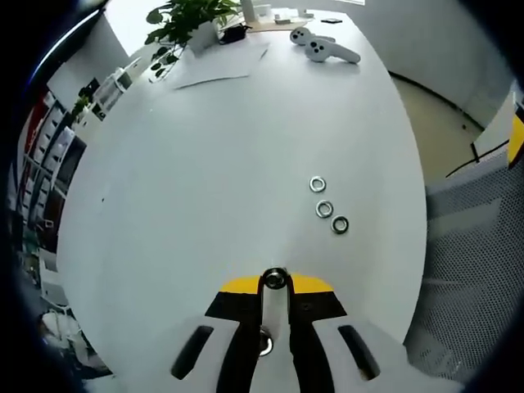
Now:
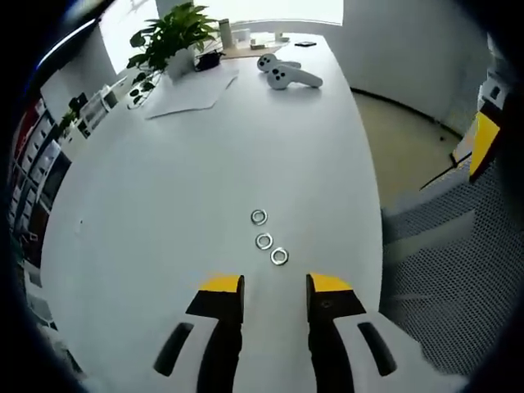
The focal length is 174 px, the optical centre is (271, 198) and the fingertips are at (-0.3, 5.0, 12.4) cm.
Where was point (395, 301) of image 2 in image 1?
[427, 284]
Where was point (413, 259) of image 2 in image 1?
[443, 241]
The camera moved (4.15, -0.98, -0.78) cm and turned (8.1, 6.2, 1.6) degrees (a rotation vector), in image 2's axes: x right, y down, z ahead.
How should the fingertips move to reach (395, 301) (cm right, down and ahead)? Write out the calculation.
Same point in image 1: (427, 284)
Lens distortion: too large to triangulate
Estimated depth: about 14.5 cm
Right of the camera: about 15.4 cm
Down from the camera: about 12.7 cm
Offset = (right, down, depth) - fingertips = (15.4, 12.7, 14.5) - (-0.3, 5.0, 12.4) = (15.7, 7.7, 2.1) cm
If I closed now, would that point be between the fingertips? no
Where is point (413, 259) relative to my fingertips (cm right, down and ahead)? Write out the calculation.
Same point in image 1: (443, 241)
Lens distortion: too large to triangulate
Estimated depth: about 15.0 cm
Right of the camera: about 17.5 cm
Down from the camera: about 7.5 cm
Offset = (right, down, depth) - fingertips = (17.5, 7.5, 15.0) - (-0.3, 5.0, 12.4) = (17.8, 2.5, 2.6) cm
If I closed now, would that point be between the fingertips? no
